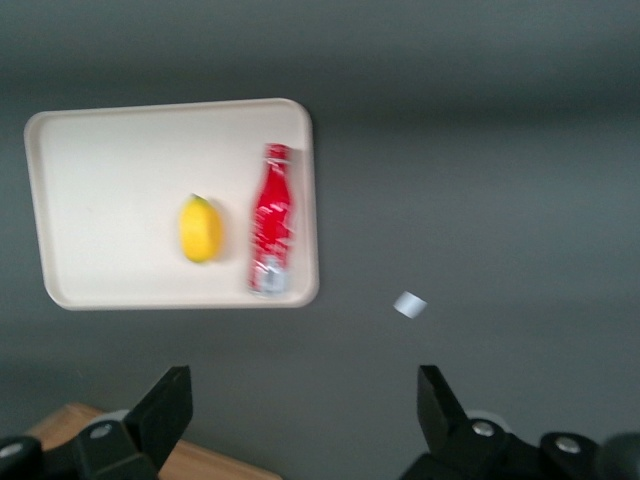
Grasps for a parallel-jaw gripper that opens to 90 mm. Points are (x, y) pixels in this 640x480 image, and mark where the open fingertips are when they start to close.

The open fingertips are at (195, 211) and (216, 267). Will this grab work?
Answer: No

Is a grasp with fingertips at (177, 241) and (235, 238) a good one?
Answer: Yes

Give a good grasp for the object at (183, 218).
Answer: [[178, 229], [232, 228]]

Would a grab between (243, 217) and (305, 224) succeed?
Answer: Yes

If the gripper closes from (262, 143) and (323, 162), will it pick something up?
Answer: No

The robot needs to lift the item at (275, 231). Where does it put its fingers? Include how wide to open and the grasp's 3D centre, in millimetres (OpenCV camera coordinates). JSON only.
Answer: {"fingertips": [[248, 218], [301, 226]], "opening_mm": 70, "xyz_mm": [-65, -23, 503]}

